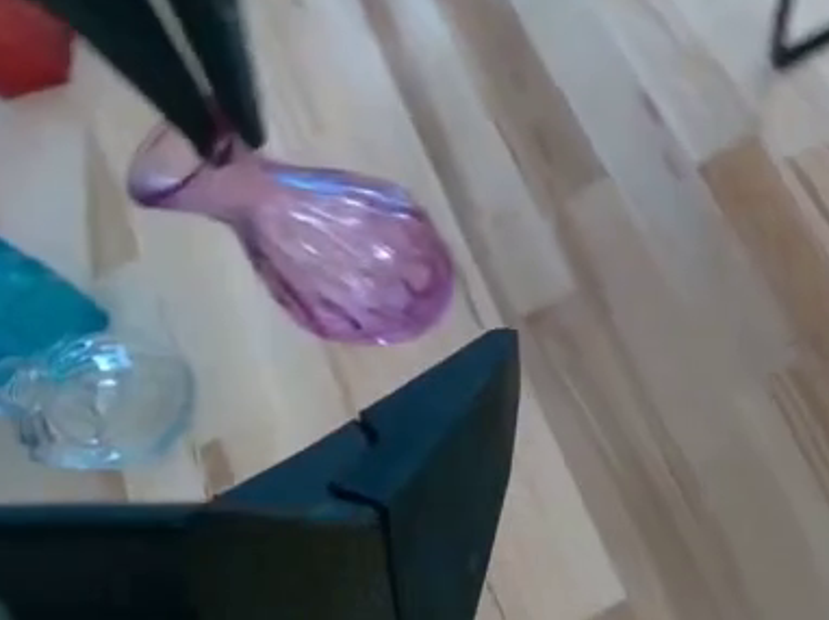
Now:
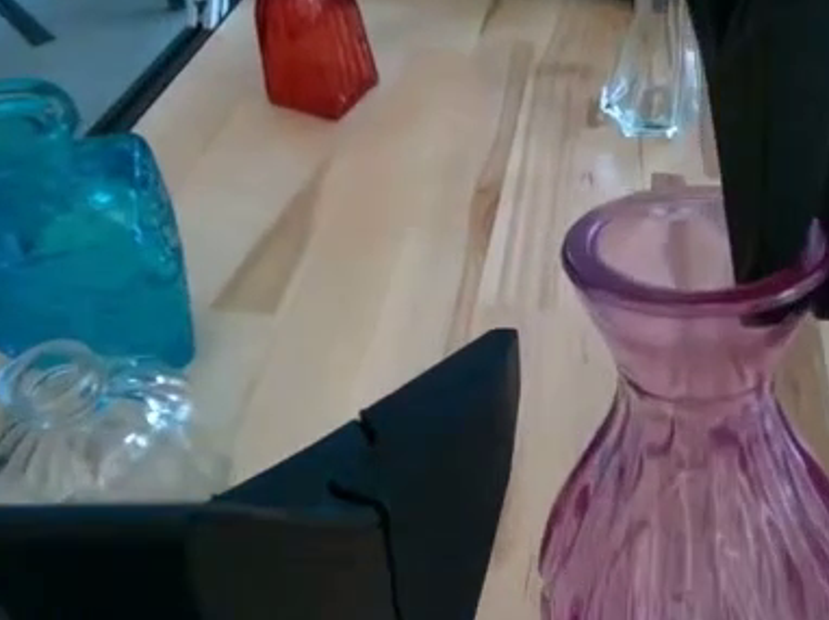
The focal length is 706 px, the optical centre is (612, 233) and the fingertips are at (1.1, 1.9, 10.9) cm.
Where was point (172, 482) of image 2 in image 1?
[154, 396]
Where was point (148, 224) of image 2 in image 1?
out of view
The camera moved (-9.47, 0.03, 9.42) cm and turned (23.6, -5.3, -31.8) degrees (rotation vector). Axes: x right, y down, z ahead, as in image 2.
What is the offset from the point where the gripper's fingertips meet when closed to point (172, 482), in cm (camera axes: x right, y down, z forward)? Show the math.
Match in image 1: (154, 396)
Lens distortion: small
Without the rotation = (154, 396) rotated by (-23.6, 5.3, 31.8) degrees = (99, 426)
Shift in x = 99 − 172 = -73 px
Pixels from centre = 99 − 612 = -513 px
Depth = (focal length × move right − pixels from centre × move ahead) / shift = (706 × (-9.47) − (-513) × 9.42) / (-73) = (-6685.82 − (-4832.46)) / (-73) = -1853.36 / (-73) = 25.4 cm
Right of the camera ≈ -16.0 cm
Down from the camera ≈ 9.1 cm
From the fingertips = (right, down, depth) − fingertips = (-16.0, 9.1, 25.4) − (1.1, 1.9, 10.9) = (-17.1, 7.2, 14.5) cm
Between the fingers? no
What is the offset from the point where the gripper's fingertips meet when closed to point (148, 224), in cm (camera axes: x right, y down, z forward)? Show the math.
Match in image 1: out of view, so can't triangulate
Depth by eye ≈ 25.8 cm
Right of the camera ≈ -17.2 cm
Down from the camera ≈ -0.3 cm
From the fingertips = (right, down, depth) − fingertips = (-17.2, -0.3, 25.8) − (1.1, 1.9, 10.9) = (-18.3, -2.2, 14.9) cm
Between the fingers? no
